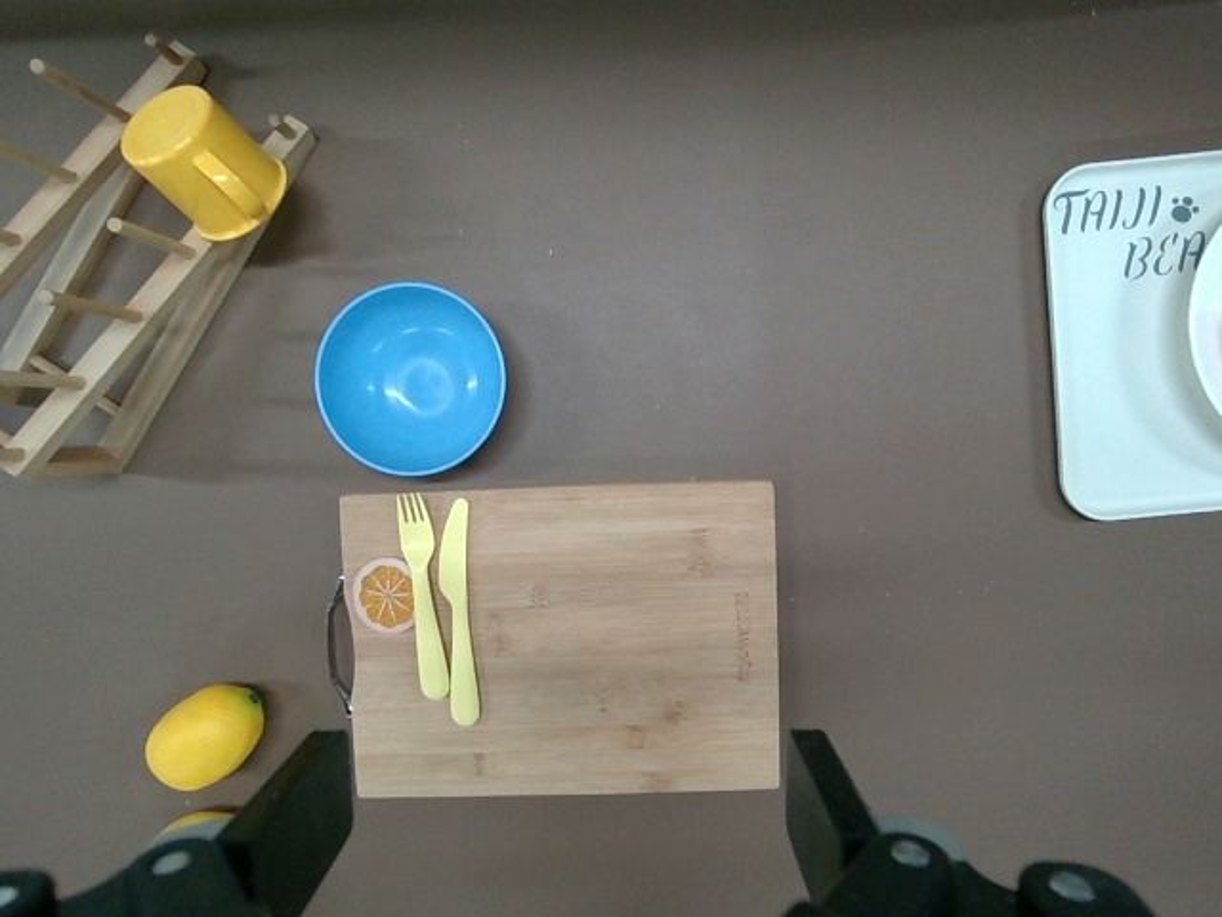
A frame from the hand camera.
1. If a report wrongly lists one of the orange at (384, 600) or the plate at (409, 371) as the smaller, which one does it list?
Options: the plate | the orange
the plate
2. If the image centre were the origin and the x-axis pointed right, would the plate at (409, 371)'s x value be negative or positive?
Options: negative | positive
negative
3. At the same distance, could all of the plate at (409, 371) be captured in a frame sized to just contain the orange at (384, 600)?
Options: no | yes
no
